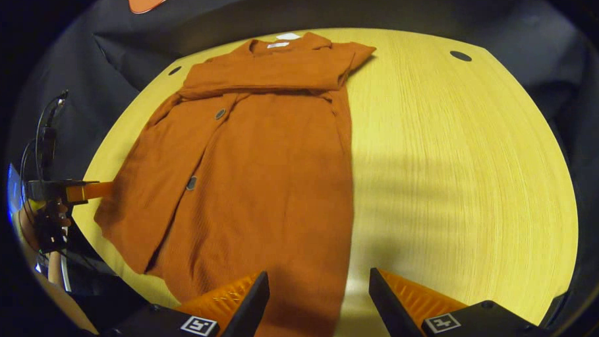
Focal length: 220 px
The z-distance from the camera to pixel 281,83 is 30.4cm.
The straight-line distance between pixel 449,39 and pixel 247,152 is 60.2cm.
Relative to pixel 306,331, pixel 220,182 is further back by 11.7cm.
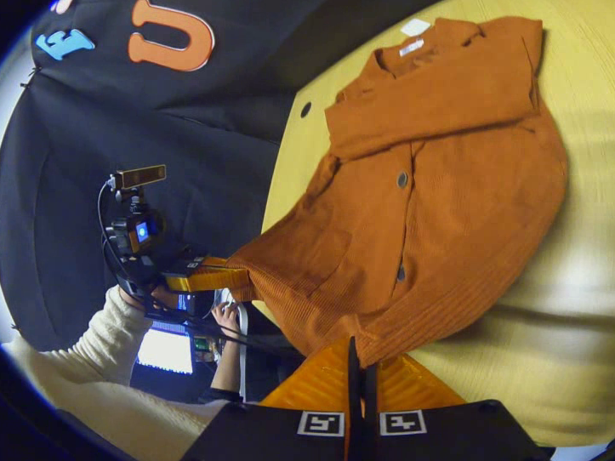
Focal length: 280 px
The z-distance from the camera to pixel 210,80 is 69.1cm.
The straight-line distance between pixel 219,158 and pixel 245,25 is 65.0cm.
Relative to pixel 402,187, pixel 245,25 is further back by 10.3cm.
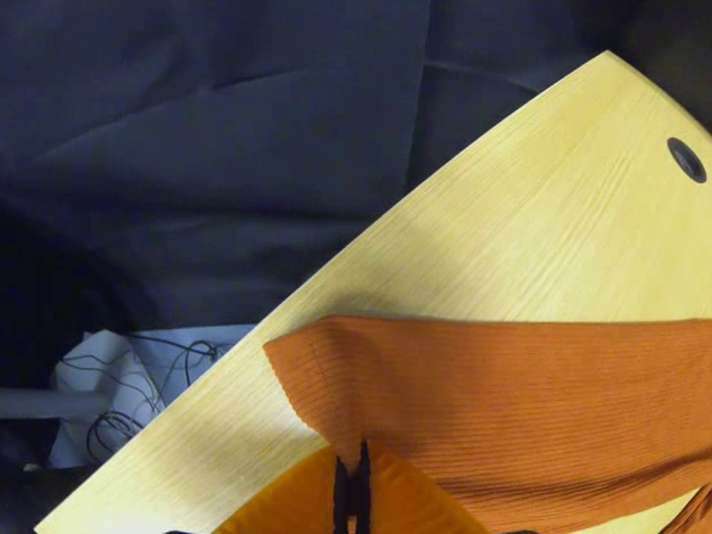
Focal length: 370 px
The z-distance from the camera to pixel 247,470 is 14.1cm.
The straight-line distance between pixel 165,416 and pixel 596,346 is 23.2cm.
